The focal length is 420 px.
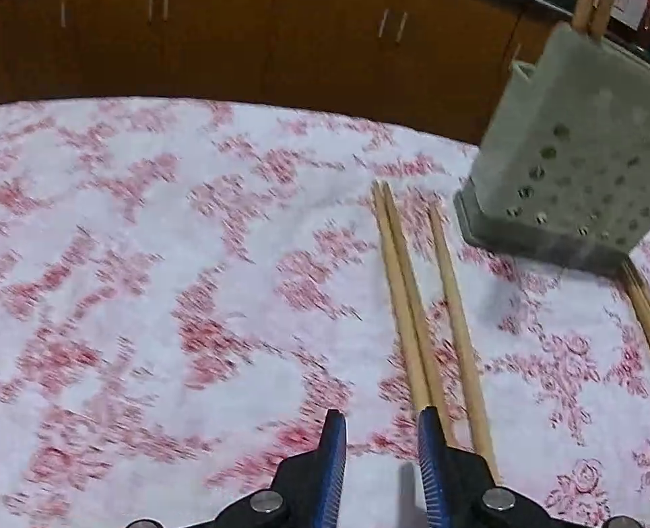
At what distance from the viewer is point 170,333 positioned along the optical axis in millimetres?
172

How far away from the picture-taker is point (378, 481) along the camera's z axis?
0.138 m

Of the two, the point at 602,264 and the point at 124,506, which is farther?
the point at 602,264

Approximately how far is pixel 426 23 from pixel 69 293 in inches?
52.05

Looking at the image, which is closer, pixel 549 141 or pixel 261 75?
pixel 549 141

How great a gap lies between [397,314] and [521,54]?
1.366 metres

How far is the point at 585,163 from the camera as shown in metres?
0.195

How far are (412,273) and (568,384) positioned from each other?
0.335 ft

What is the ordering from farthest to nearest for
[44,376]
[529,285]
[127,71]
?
[127,71] > [529,285] > [44,376]

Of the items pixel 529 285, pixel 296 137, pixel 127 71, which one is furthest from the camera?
pixel 127 71

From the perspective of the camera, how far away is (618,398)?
17.7 cm

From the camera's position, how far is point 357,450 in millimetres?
146

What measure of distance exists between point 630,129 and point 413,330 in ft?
0.535

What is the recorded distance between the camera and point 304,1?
112.6 cm

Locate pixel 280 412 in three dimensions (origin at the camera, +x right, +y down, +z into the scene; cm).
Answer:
(-1.8, 5.7, 15.4)

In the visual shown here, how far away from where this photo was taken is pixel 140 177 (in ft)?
0.814

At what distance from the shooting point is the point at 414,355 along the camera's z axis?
179 millimetres

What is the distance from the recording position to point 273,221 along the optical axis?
0.233 meters

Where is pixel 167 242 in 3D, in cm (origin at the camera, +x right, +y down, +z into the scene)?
(-8.4, -1.3, 21.0)

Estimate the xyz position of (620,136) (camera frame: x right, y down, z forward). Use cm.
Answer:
(15.5, -7.6, 17.7)

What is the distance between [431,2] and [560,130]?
1203 millimetres

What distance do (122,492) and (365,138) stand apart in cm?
28.9

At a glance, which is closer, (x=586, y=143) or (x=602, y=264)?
(x=586, y=143)
